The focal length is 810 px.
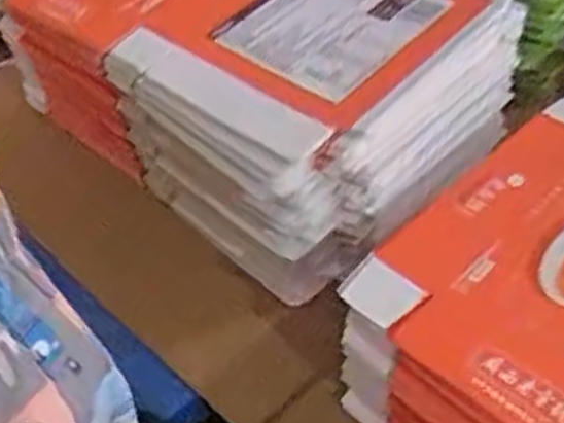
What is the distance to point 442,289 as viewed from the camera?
552 mm

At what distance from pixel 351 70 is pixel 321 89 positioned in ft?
0.091

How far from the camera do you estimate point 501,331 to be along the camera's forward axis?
1.747 ft

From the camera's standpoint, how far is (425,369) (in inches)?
20.91

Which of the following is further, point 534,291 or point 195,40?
point 195,40

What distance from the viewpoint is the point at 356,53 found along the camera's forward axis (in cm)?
65.9

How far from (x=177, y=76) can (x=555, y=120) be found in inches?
12.05

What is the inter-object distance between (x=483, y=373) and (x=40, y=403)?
343 millimetres

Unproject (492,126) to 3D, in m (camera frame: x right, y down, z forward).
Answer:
(0.201, -0.082, 0.789)

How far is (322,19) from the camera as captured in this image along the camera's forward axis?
27.69 inches

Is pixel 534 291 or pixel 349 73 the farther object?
pixel 349 73

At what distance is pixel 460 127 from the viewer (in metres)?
0.655

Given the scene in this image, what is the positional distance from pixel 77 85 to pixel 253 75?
0.190m

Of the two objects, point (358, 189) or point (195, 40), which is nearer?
point (358, 189)

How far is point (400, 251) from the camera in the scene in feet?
1.918

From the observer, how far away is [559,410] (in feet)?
1.621

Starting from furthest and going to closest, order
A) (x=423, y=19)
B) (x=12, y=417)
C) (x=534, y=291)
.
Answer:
(x=423, y=19) → (x=534, y=291) → (x=12, y=417)

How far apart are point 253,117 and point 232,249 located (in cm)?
15.9

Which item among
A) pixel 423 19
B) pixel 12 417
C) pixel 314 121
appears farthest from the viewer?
pixel 423 19

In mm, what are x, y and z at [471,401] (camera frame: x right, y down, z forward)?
(114, 115, 510)

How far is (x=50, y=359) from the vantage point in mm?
239

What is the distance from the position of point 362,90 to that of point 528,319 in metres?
0.207

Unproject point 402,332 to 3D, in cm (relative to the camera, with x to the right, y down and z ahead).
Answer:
(7.7, 7.8, 53.7)
